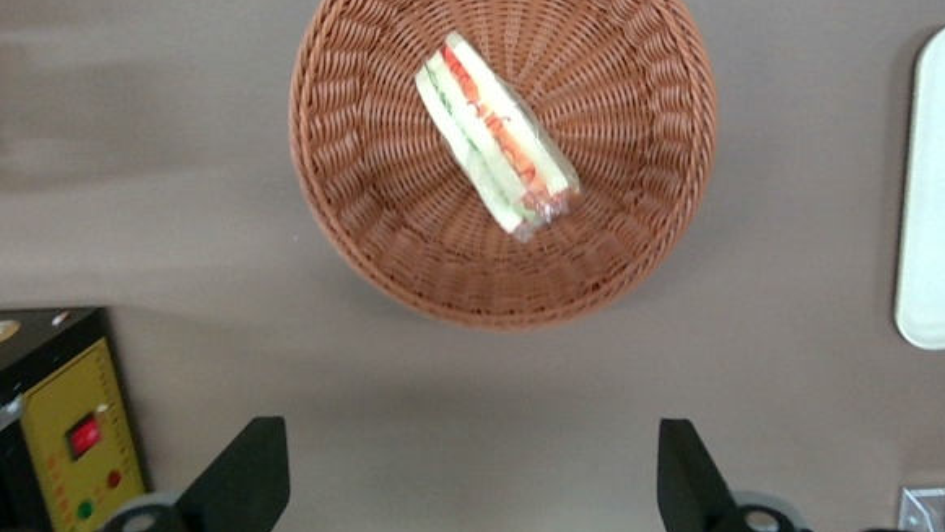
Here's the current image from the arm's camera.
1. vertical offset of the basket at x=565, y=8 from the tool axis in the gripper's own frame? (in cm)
up: 15.6
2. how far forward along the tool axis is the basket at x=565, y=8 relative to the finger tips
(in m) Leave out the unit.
0.314
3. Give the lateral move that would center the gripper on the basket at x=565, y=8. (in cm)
right: 4.3
